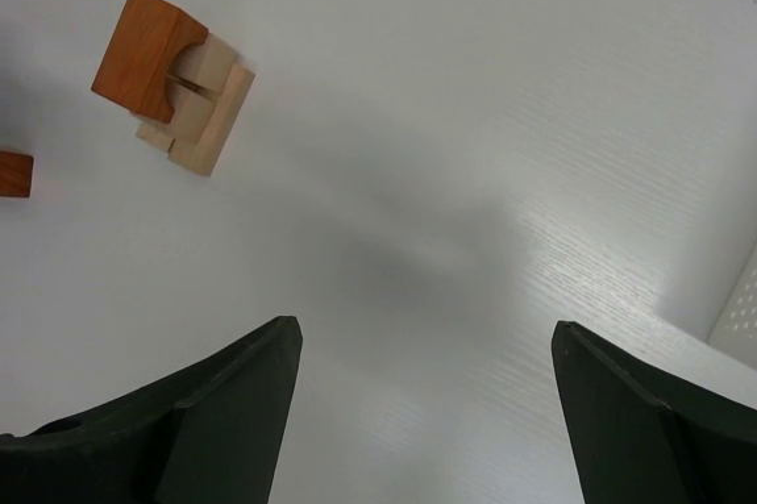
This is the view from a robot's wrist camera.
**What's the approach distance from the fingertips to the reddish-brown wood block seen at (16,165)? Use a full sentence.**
Along the tool axis, the reddish-brown wood block seen at (16,165) sits beyond the tool tip by 7.9 inches.

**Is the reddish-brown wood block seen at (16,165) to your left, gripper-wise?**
Yes.

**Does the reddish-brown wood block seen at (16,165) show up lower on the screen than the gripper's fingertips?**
No.

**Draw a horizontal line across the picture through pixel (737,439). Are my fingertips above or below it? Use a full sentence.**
The fingertips appear above pixel (737,439) in the picture.

